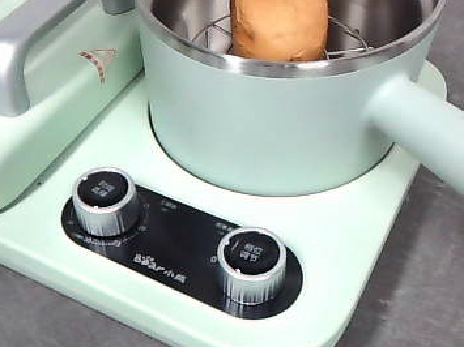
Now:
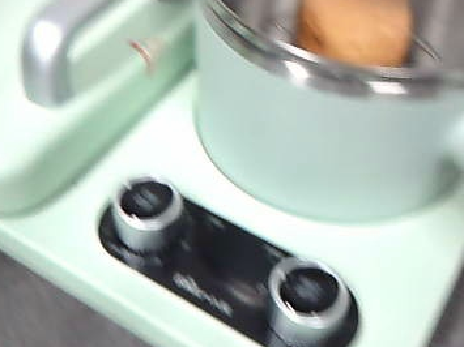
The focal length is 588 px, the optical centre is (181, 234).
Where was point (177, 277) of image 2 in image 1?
[136, 257]
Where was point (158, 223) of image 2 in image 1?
[116, 210]
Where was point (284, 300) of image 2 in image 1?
[231, 265]
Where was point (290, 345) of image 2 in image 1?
[241, 304]
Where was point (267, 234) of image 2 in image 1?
[216, 210]
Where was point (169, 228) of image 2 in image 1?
[126, 214]
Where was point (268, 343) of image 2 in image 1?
[224, 307]
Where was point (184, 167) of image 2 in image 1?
[139, 158]
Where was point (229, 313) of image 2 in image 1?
[186, 284]
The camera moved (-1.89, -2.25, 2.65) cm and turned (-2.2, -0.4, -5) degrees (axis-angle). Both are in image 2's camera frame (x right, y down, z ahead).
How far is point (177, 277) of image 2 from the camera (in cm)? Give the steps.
In image 1: (136, 257)
Lens distortion: small
Without the rotation = (136, 257) rotated by (2.2, 0.4, 5) degrees = (139, 231)
Parallax in y = 231 − 277 = -46 px
Pixels from centre = 231 − 234 = -3 px
Depth = (focal length × move down − pixels from centre × move ahead) ÷ parallax = (588 × (-2.25) − (-3) × 2.65) ÷ (-46) = (-1323 − (-7.95)) ÷ (-46) = -1315.05 ÷ (-46) = 28.6 cm
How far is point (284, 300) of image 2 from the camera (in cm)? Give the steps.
In image 1: (231, 265)
Lens distortion: small
Without the rotation = (231, 265) rotated by (2.2, 0.4, 5) degrees = (233, 247)
Parallax in y = 247 − 300 = -53 px
Pixels from centre = 247 − 234 = 13 px
Depth = (focal length × move down − pixels from centre × move ahead) ÷ parallax = (588 × (-2.25) − 13 × 2.65) ÷ (-53) = (-1323 − 34.45) ÷ (-53) = -1357.45 ÷ (-53) = 25.6 cm
